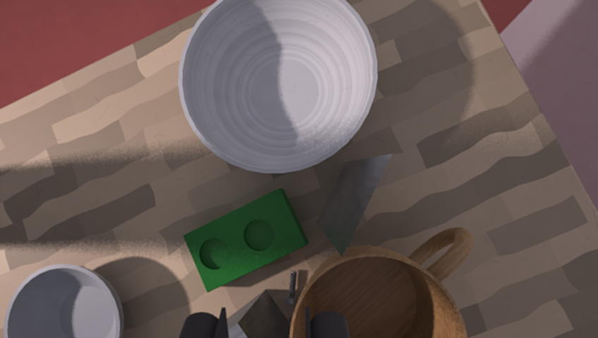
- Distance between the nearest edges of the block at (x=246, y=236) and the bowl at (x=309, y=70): 1.7 cm
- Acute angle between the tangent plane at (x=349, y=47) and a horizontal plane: 57°
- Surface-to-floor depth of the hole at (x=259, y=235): 0.6 cm
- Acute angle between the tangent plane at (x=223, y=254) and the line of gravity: 90°
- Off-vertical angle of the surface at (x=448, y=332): 2°
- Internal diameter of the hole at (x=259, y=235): 2.3 cm
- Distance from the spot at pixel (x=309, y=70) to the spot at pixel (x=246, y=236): 13.9 cm
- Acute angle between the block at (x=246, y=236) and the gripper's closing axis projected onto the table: 25°
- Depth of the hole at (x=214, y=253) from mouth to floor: 0.5 cm
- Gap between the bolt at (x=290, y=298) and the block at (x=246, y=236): 1.3 cm
